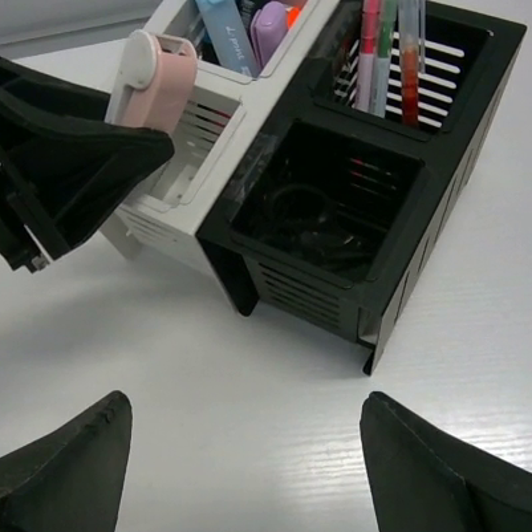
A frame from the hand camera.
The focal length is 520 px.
Where does the pink pen sit, left or right, with respect to the gripper? Answer: right
What's the approach-axis offset to the pink pen from the fingertips (inches)? Round it. Just the number. Answer: 10
